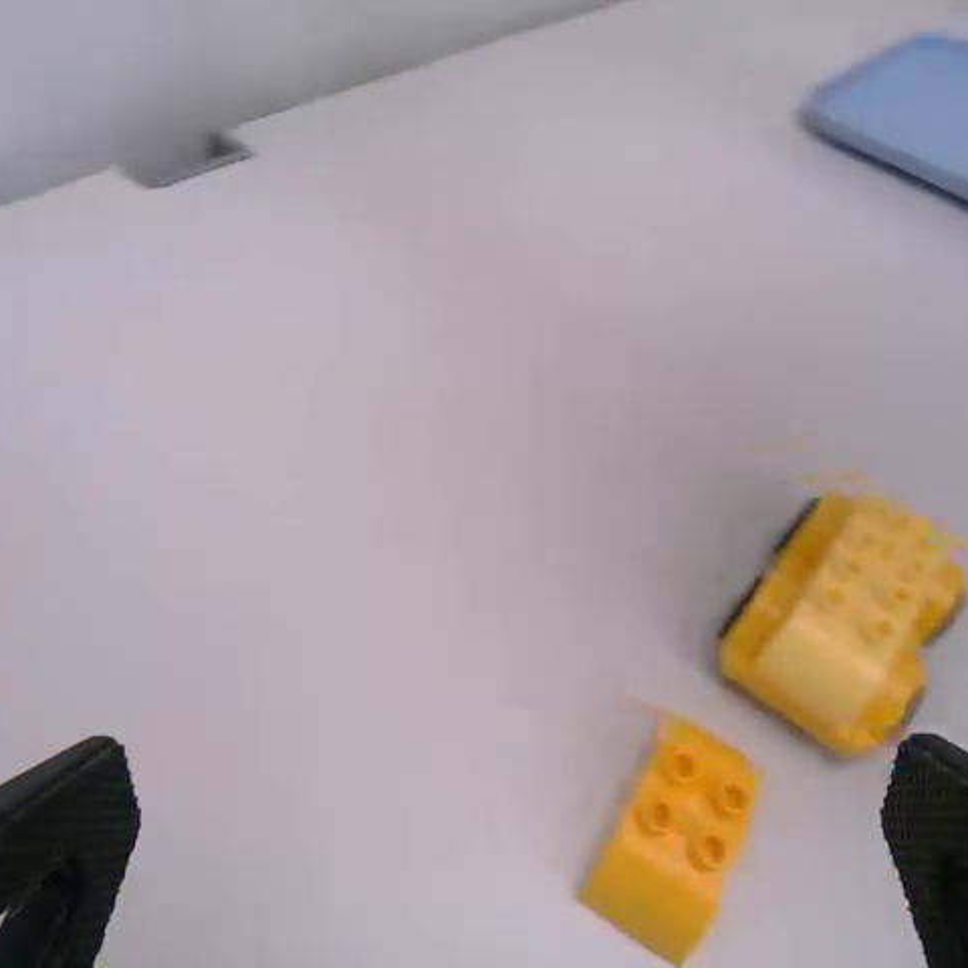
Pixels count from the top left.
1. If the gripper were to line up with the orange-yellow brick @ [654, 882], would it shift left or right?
right
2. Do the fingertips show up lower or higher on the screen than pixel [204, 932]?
higher
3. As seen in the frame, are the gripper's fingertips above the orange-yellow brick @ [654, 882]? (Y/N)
Y
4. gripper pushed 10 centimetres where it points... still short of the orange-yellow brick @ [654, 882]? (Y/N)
N
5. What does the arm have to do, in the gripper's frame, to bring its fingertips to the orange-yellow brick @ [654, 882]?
3.7 centimetres to the right; 11.1 centimetres down; 7.0 centimetres forward
